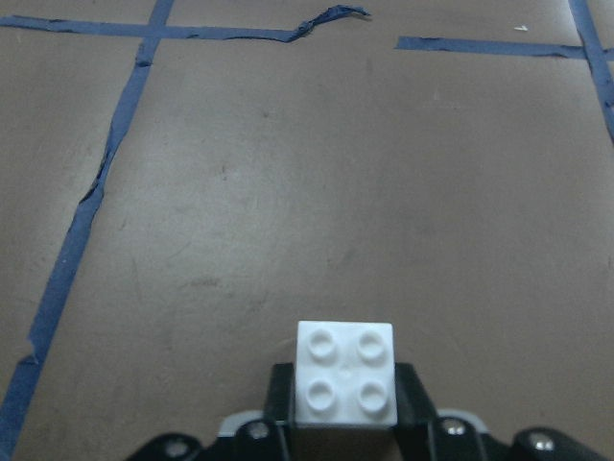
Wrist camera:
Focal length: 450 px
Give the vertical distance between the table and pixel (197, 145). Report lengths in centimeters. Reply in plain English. Its height is 0.0 centimeters.
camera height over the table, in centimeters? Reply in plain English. It's 16.7 centimeters up.
